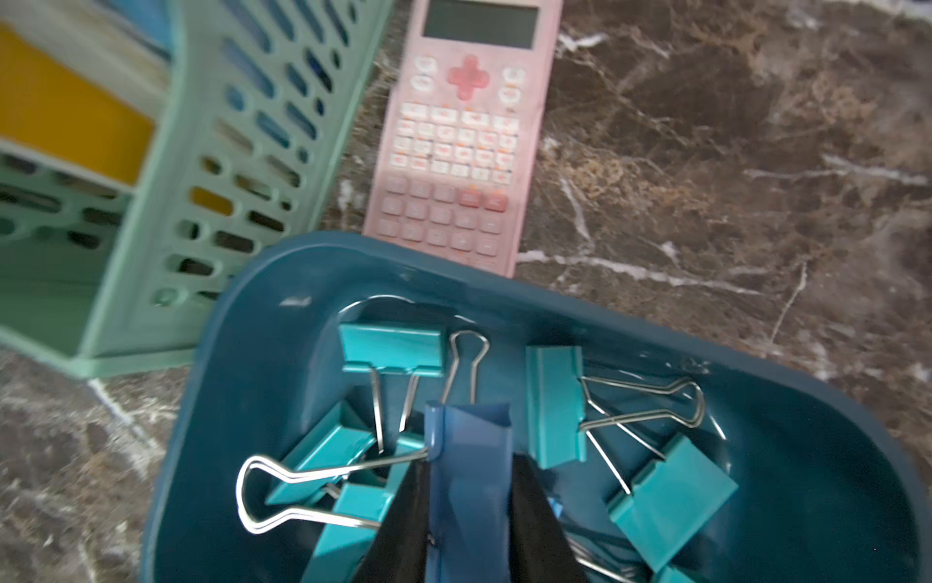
if the fingers only open to 6 centimetres, is the blue clip seen at x=555, y=363 too wide for them? Answer yes or no. no
To reach the pink scientific calculator seen at x=451, y=185, which vertical direction in the picture must the blue clip seen at x=555, y=363 travel? up
